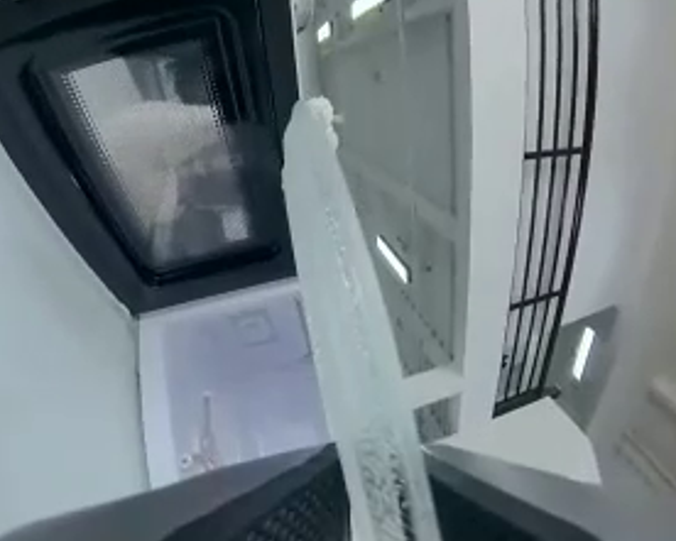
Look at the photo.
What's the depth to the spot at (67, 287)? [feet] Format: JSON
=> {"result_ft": 1.0}
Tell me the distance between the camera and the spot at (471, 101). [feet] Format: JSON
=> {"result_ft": 6.9}
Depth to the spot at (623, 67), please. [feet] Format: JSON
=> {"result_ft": 7.3}
